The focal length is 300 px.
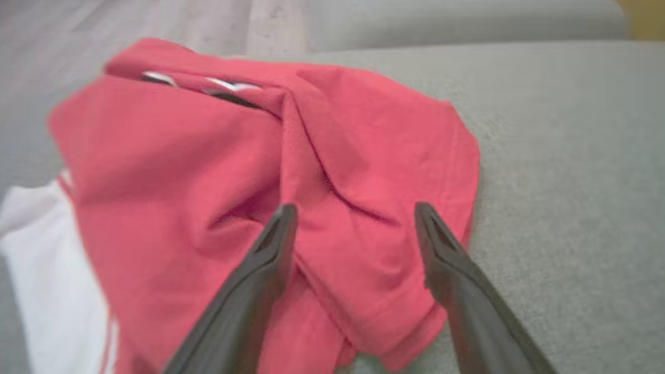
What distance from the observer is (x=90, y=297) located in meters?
0.127

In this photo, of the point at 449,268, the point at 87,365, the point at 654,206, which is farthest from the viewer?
the point at 654,206

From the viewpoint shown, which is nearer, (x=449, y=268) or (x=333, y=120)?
(x=449, y=268)

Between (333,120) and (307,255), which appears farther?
(333,120)

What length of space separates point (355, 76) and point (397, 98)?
30 mm

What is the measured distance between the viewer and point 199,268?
0.393ft

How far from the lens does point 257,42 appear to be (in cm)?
110.1

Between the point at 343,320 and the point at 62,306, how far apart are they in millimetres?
120

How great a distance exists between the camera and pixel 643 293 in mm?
121

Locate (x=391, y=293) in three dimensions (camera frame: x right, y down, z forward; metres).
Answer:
(0.024, 0.043, 0.117)

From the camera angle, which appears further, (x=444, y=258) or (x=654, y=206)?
(x=654, y=206)

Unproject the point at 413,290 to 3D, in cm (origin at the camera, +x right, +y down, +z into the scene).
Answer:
(3.4, 4.3, 12.1)

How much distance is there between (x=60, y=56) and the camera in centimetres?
106.9

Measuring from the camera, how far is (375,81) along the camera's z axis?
18.1cm

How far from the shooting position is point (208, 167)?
134 millimetres

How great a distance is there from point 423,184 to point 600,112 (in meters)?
0.169

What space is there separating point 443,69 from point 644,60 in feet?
0.727

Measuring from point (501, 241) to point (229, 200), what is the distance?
13.0 centimetres

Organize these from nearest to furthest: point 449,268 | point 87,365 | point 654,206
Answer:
point 449,268 < point 87,365 < point 654,206

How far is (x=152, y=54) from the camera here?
17.6cm

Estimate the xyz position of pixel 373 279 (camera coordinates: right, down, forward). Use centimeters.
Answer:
(1.7, 3.7, 11.7)

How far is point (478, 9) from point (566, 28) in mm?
171

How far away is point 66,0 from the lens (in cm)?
142.9
